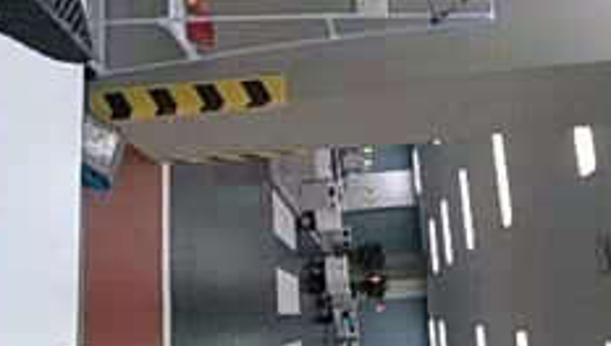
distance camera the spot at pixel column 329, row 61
About 2234 millimetres

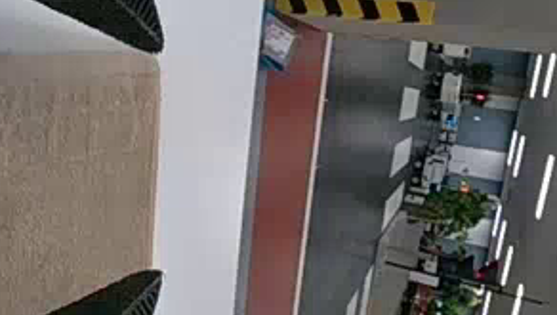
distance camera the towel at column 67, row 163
About 280 millimetres

